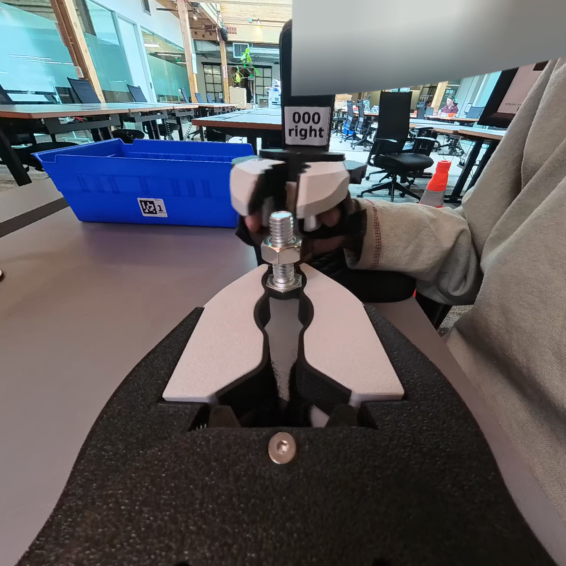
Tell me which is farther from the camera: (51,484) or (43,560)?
(51,484)

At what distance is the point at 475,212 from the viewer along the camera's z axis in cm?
26.9

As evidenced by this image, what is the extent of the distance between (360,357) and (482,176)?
30.9 cm

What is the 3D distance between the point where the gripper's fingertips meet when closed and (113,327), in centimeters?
18.0

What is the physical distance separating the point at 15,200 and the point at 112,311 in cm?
46.8

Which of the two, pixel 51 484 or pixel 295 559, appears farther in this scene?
pixel 51 484

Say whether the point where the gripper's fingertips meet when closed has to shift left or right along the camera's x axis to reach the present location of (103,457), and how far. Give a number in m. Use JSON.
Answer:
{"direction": "left", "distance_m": 0.039}

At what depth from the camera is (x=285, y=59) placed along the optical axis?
0.176 meters

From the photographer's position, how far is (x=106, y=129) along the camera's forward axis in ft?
8.651

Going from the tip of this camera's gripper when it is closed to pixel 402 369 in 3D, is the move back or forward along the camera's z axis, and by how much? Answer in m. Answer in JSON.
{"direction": "back", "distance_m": 0.074}

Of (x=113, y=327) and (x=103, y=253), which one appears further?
(x=103, y=253)

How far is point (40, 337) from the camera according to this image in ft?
0.675

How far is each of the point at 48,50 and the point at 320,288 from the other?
6715mm

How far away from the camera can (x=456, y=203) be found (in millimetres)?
2786

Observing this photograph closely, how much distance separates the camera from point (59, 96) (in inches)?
166.81

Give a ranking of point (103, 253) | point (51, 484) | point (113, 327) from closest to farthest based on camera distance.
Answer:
point (51, 484)
point (113, 327)
point (103, 253)

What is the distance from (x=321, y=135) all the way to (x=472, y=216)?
201mm

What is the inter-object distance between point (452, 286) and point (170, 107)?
430.4cm

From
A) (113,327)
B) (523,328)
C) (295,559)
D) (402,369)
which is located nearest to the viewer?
(295,559)

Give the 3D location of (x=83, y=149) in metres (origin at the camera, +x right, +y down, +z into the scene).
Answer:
(-0.340, -0.227, 0.405)

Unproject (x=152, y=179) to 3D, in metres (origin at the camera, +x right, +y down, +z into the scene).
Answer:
(-0.192, -0.151, 0.348)

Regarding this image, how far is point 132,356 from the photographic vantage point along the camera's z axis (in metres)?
0.195

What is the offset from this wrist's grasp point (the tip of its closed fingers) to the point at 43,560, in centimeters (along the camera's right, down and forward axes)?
(-4.0, 5.5, -10.4)

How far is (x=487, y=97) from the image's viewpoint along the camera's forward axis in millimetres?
4736

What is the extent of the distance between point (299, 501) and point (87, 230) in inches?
18.69

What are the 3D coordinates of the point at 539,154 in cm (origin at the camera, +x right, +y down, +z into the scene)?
(21.9, -11.0, 20.2)

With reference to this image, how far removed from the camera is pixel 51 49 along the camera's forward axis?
3.993m
